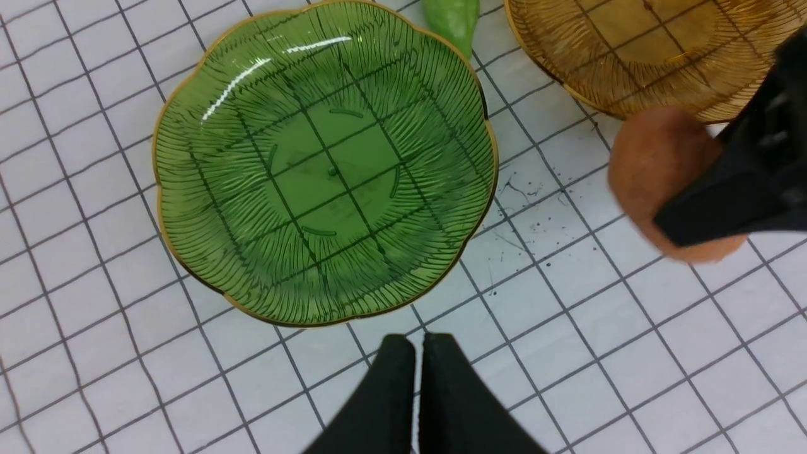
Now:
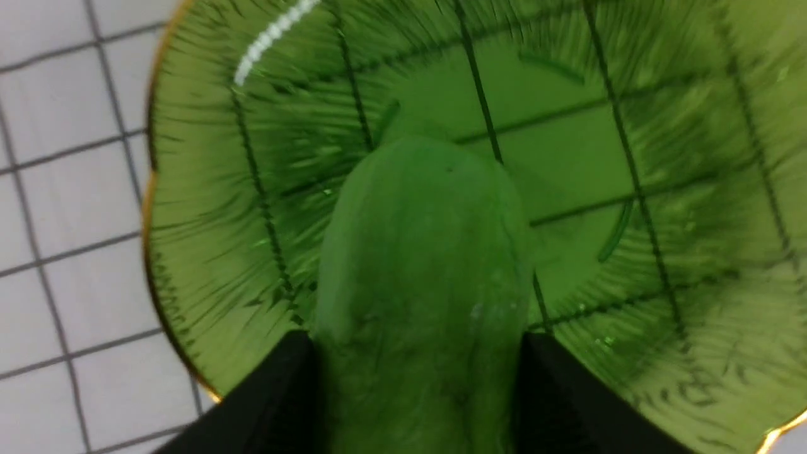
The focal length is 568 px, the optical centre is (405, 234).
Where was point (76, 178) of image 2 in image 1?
[115, 217]
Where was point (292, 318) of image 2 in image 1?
[239, 260]
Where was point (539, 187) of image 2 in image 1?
[354, 169]
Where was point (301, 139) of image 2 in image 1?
[230, 172]
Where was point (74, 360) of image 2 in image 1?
[124, 313]
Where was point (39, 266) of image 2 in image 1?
[103, 265]
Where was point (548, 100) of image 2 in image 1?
[349, 128]
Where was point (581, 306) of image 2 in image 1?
[388, 222]
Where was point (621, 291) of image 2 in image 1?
[405, 209]
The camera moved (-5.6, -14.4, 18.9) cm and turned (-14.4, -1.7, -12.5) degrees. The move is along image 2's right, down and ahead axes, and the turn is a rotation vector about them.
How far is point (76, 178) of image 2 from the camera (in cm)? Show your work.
Match in image 1: (115, 217)
Lens distortion: small
Corrected for the turn = (115, 217) rotated by (14.4, 1.7, 12.5) degrees = (148, 8)
Parallax in y = 8 - 178 = -170 px
Pixels from centre = 8 - 234 = -226 px
Depth = (focal length * move down - pixels from centre * move ahead) / parallax = (568 * (-14.4) - (-226) * 18.9) / (-170) = (-8179.2 - (-4271.4)) / (-170) = -3907.8 / (-170) = 23.0 cm
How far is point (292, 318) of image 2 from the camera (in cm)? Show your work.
Match in image 1: (239, 260)
Lens distortion: small
Corrected for the turn = (239, 260) rotated by (14.4, 1.7, 12.5) degrees = (267, 81)
Parallax in y = 81 - 318 = -237 px
Pixels from centre = 81 - 234 = -153 px
Depth = (focal length * move down - pixels from centre * move ahead) / parallax = (568 * (-14.4) - (-153) * 18.9) / (-237) = (-8179.2 - (-2891.7)) / (-237) = -5287.5 / (-237) = 22.3 cm
